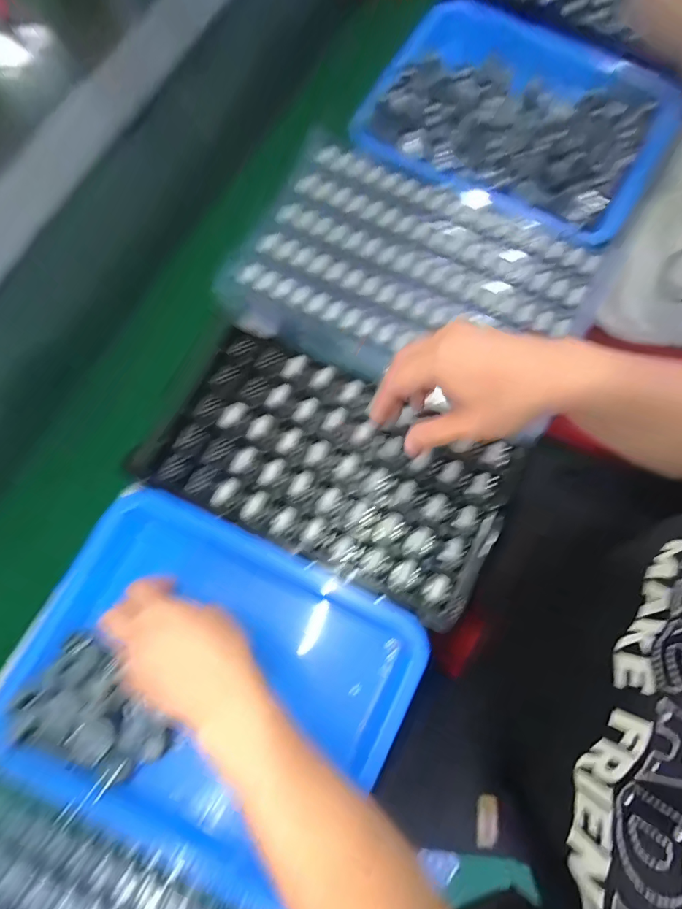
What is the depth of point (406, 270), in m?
0.452
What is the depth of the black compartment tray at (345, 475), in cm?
44.4
